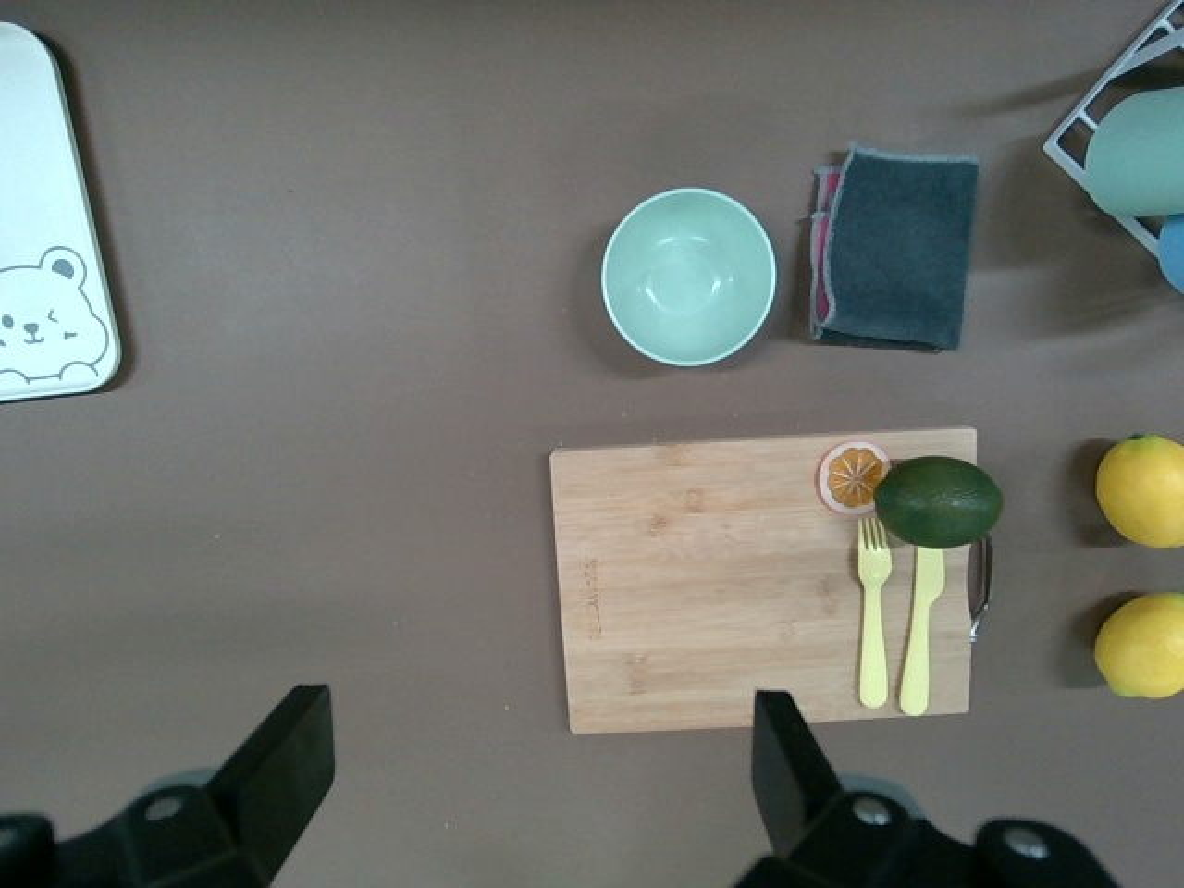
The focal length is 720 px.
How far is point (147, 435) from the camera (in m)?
0.571
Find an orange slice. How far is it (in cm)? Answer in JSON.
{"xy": [853, 467], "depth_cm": 54.6}
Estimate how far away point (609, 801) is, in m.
0.613
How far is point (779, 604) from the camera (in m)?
0.568
